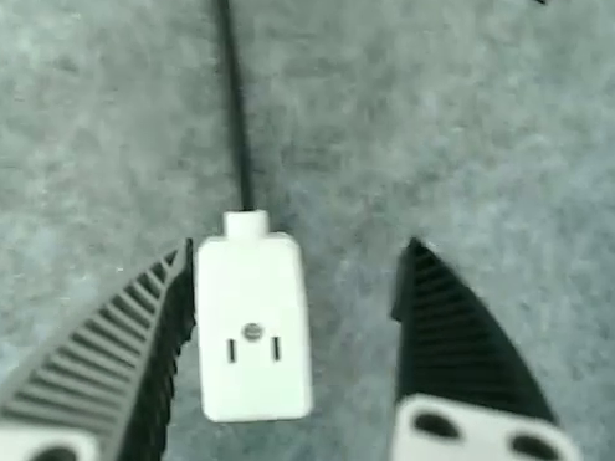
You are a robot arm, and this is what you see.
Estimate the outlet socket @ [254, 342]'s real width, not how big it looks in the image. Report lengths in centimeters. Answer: 2.4 cm
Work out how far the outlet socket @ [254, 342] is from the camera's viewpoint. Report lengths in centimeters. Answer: 12.1 cm
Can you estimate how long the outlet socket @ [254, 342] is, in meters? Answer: 0.045 m
